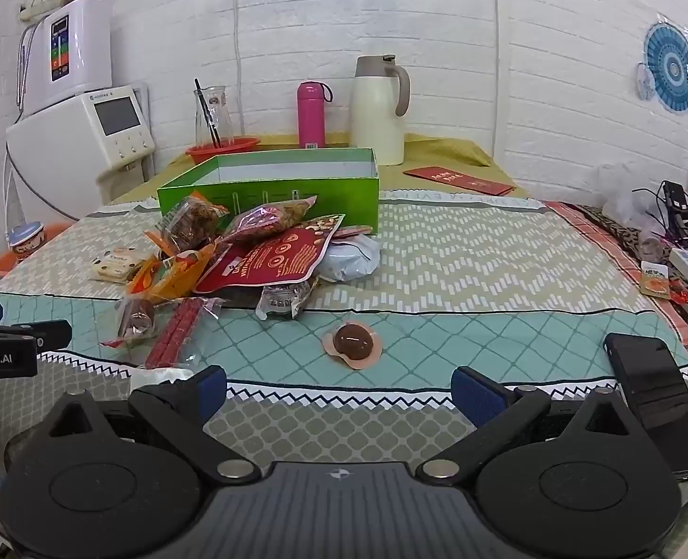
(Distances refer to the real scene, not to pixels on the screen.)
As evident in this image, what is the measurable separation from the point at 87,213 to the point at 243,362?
0.82m

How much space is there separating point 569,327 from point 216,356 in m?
0.28

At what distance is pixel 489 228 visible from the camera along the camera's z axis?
430mm

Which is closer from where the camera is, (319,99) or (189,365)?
(189,365)

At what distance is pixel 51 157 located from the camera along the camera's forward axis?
653 mm

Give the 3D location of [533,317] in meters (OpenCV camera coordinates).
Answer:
(0.161, 0.032, 0.266)

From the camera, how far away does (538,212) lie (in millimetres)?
491

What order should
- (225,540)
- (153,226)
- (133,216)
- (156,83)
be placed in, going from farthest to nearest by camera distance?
(156,83) > (133,216) > (153,226) > (225,540)

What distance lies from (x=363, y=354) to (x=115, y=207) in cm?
61.5

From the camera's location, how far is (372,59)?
66.2cm

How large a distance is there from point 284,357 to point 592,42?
1098 mm

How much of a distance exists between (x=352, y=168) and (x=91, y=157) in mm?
651

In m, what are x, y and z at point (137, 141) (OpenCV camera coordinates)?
(-0.557, -0.374, 0.777)

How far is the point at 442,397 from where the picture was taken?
20.2 centimetres

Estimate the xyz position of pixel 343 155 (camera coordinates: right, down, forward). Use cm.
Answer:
(0.0, -20.8, 56.2)

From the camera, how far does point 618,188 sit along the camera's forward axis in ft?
2.46

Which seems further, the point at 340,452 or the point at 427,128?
the point at 427,128

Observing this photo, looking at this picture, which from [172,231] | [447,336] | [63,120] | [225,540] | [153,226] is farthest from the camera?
[63,120]

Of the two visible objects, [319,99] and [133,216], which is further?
[319,99]

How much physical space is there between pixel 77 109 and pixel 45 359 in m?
0.72

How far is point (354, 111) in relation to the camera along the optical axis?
0.74 metres

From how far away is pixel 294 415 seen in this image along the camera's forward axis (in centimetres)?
19.5

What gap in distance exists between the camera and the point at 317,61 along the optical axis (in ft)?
2.48
